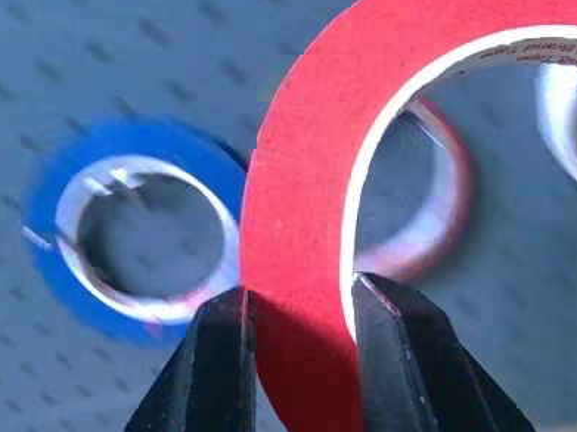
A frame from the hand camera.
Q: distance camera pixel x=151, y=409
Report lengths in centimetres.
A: Depth: 7 centimetres.
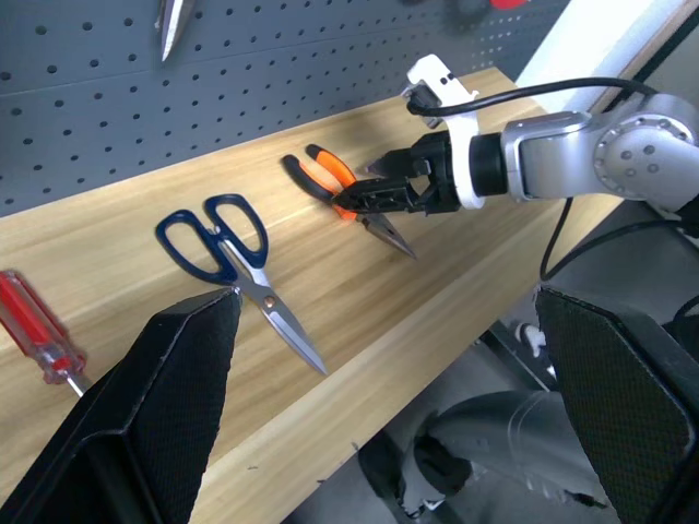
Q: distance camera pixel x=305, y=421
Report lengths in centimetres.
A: Depth: 31 centimetres.
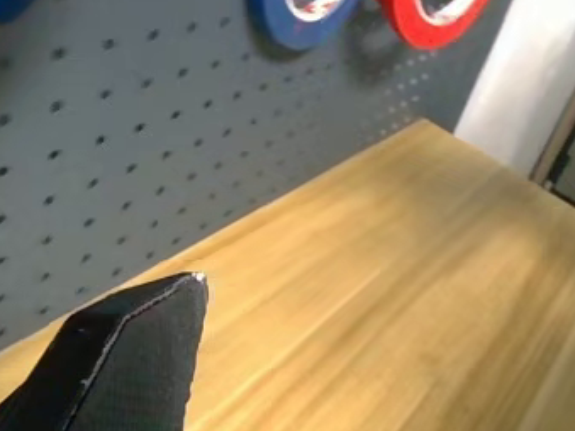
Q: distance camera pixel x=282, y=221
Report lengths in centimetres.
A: Depth: 49 centimetres.
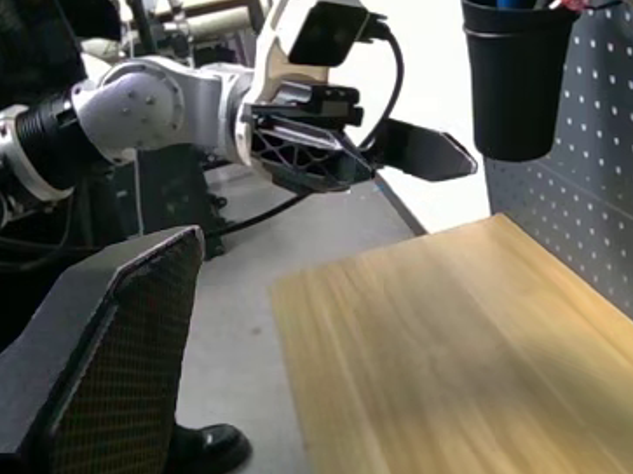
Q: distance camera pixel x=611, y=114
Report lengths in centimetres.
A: Depth: 48 centimetres.
